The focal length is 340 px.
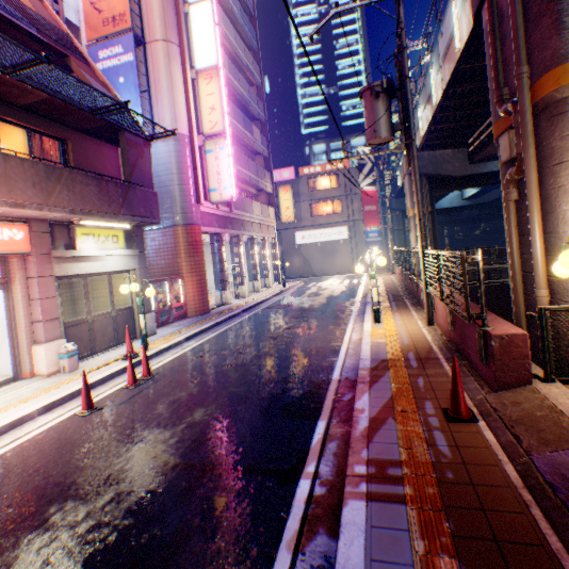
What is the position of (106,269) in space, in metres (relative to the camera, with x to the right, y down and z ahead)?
(-5.85, -0.54, 11.03)

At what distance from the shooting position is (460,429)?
4.66 metres

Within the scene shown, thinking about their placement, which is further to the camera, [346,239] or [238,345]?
[346,239]

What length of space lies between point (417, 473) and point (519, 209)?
20.3 feet

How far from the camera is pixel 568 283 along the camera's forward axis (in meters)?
5.91

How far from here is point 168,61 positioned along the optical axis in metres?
15.9

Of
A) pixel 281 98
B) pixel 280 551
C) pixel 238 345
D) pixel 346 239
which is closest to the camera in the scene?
pixel 280 551

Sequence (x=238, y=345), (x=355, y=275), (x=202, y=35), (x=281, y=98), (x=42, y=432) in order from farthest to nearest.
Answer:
(x=281, y=98), (x=355, y=275), (x=202, y=35), (x=238, y=345), (x=42, y=432)

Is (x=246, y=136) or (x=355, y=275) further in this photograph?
(x=355, y=275)

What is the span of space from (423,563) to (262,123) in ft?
105

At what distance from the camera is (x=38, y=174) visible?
7.93 meters

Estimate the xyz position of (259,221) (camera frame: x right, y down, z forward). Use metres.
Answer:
(-1.99, -5.06, 26.42)

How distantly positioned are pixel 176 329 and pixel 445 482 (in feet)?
38.7

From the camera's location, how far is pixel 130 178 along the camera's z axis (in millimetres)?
11260

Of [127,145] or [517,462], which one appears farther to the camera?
[127,145]

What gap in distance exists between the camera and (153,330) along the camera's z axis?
43.4ft

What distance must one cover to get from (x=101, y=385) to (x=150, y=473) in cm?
464

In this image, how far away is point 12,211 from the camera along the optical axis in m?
7.64

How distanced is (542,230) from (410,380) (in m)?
3.76

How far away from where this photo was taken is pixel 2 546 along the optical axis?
3.71 metres

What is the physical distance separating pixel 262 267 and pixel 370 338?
19580 mm

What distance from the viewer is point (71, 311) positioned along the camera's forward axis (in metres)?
13.3

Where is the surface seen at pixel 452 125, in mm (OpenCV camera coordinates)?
(9991, -9566, 19959)
